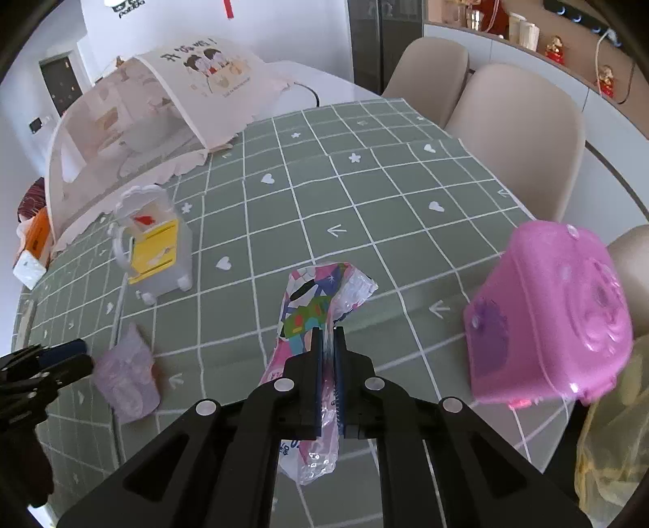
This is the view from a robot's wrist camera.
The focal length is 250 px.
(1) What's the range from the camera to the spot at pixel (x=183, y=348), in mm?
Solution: 165 millimeters
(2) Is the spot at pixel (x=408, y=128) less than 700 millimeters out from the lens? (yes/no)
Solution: yes
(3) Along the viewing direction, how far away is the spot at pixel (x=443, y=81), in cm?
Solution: 60.3 centimeters
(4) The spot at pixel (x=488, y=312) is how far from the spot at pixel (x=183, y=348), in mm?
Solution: 205 millimeters
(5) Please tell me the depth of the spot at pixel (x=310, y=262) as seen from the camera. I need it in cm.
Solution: 19.3 centimeters
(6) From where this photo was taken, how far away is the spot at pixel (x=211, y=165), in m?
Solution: 0.294 meters
